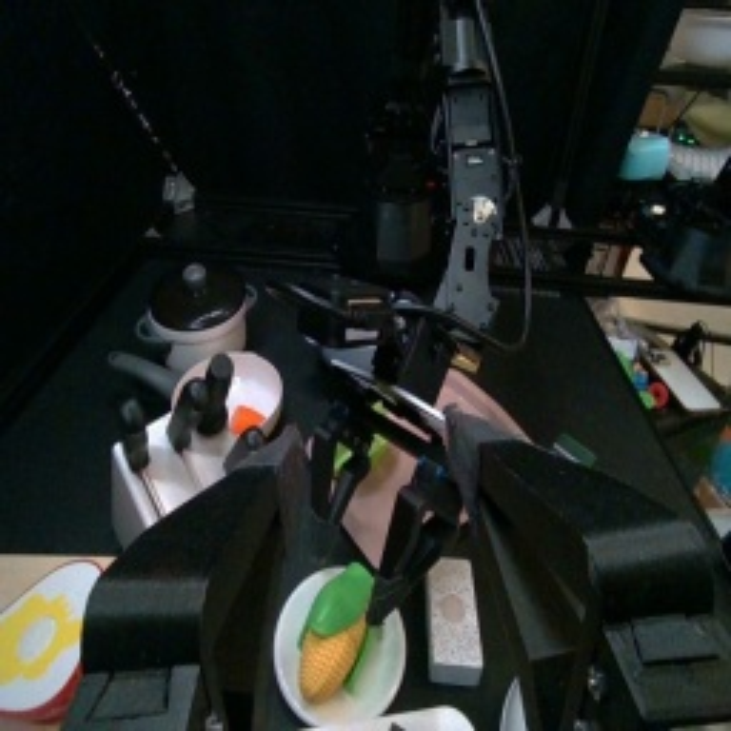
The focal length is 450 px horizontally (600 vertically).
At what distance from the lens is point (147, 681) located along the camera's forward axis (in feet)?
0.225

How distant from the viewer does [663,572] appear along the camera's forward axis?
7.1cm

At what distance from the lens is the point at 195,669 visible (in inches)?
2.71

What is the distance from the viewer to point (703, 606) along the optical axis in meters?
0.072

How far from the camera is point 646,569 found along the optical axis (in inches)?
2.81

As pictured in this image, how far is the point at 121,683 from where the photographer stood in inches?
2.70
